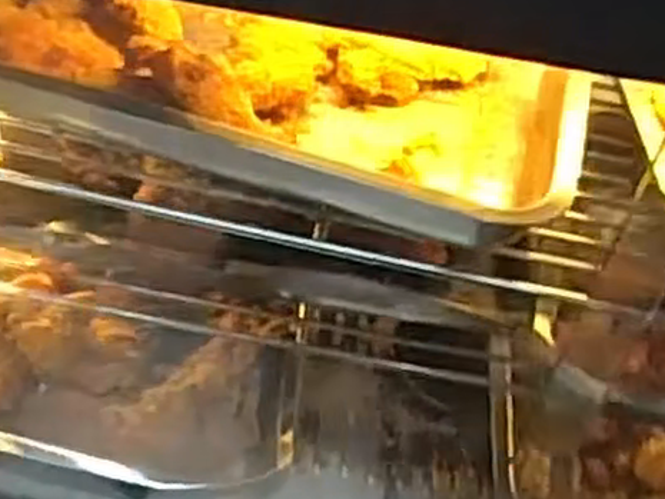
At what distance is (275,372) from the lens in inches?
28.51

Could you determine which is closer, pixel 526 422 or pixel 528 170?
pixel 528 170

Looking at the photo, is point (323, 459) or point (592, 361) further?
point (323, 459)

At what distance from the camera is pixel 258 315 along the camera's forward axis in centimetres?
73.3

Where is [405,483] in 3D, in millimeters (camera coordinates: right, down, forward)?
(50, 165, 727)

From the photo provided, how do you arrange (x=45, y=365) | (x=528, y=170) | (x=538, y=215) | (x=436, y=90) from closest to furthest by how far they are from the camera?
(x=538, y=215) → (x=528, y=170) → (x=436, y=90) → (x=45, y=365)

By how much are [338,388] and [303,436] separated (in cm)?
4.5

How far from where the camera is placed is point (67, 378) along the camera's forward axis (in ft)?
2.344

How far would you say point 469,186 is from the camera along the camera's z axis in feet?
1.812

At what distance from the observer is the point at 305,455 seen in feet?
2.373

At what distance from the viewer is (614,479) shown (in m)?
0.730

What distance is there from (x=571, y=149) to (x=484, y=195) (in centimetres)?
5.2

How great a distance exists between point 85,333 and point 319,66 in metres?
0.265

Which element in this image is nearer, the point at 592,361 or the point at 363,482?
the point at 592,361

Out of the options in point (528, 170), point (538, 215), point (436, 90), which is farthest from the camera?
point (436, 90)

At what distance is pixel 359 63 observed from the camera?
593mm

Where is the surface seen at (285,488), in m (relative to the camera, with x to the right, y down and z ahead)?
(-0.034, 0.167, 0.708)

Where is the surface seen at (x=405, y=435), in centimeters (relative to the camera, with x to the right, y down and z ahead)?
(5.1, 13.4, 74.1)

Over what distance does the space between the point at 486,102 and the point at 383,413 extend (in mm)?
253

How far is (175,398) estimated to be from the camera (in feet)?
2.270

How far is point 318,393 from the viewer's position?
2.420 ft

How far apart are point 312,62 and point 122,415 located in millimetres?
265

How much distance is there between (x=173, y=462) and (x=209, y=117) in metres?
0.288
